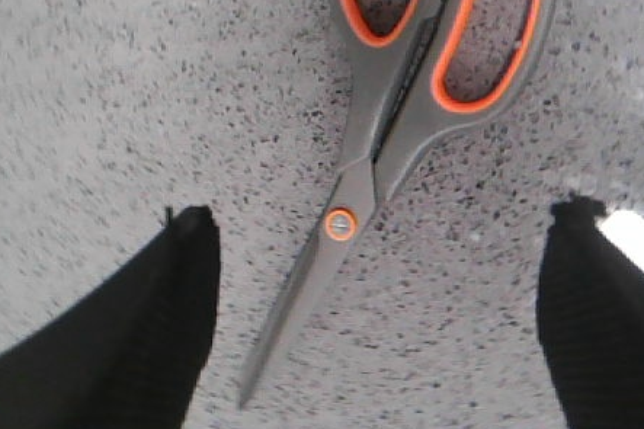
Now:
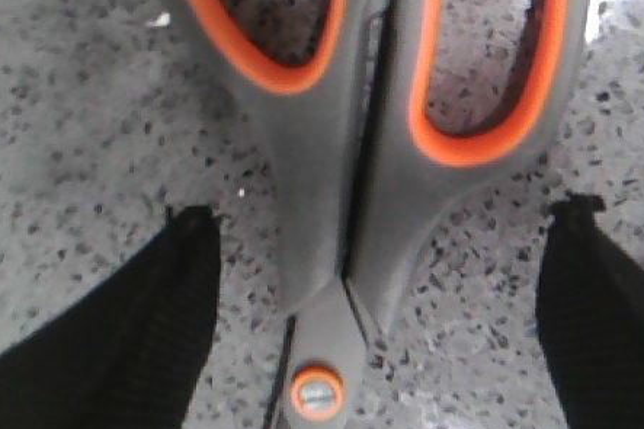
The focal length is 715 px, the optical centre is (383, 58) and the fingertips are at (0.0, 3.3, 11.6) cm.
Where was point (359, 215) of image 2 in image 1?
[391, 129]
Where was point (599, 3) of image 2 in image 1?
[556, 48]
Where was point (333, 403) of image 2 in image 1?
[348, 232]
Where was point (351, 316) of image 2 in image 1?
[371, 185]
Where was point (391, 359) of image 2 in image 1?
[388, 227]
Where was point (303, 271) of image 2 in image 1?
[352, 148]
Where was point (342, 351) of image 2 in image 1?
[361, 205]
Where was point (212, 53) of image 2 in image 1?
[340, 17]
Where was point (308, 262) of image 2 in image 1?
[356, 144]
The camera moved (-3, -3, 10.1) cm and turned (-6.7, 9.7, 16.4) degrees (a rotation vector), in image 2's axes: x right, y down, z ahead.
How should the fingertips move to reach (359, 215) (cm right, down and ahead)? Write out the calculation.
Match in image 1: (391, 129)
Lens distortion: small
Corrected for the turn = (391, 129) rotated by (6.7, -9.7, -16.4) degrees = (279, 59)
Shift in y = 59 - 215 = -156 px
Pixels from centre = 59 - 58 = 1 px
Depth = (focal length × move down - pixels from centre × move ahead) / shift = (715 × (-3) - 1 × 10.1) / (-156) = (-2145 - 10.1) / (-156) = -2155.1 / (-156) = 13.8 cm
Right of the camera = (x - centre x) × depth / focal length = (359 - 383) × 13.8 / 715 = -0.5 cm
Down from the camera = (y - centre y) × depth / focal length = (215 - 58) × 13.8 / 715 = 3.0 cm
From the fingertips = (right, down, depth) - fingertips = (-0.5, 3.0, 13.8) - (0.0, 3.3, 11.6) = (-0.5, -0.3, 2.2) cm
Between the fingers? no
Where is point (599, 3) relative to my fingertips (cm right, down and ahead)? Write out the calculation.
Match in image 1: (556, 48)
Lens distortion: small
Corrected for the turn = (556, 48) rotated by (6.7, -9.7, -16.4) degrees = (413, -65)
Shift in x = 413 - 599 = -186 px
Pixels from centre = 413 - 383 = 30 px
Depth = (focal length × move right - pixels from centre × move ahead) / shift = (715 × (-3) - 30 × 10.1) / (-186) = (-2145 - 303) / (-186) = -2448 / (-186) = 13.2 cm
Right of the camera = (x - centre x) × depth / focal length = (599 - 383) × 13.2 / 715 = 4.0 cm
Down from the camera = (y - centre y) × depth / focal length = (3 - 58) × 13.2 / 715 = -1.0 cm
From the fingertips = (right, down, depth) - fingertips = (4.0, -1.0, 13.2) - (0.0, 3.3, 11.6) = (4.0, -4.3, 1.6) cm
Between the fingers? no
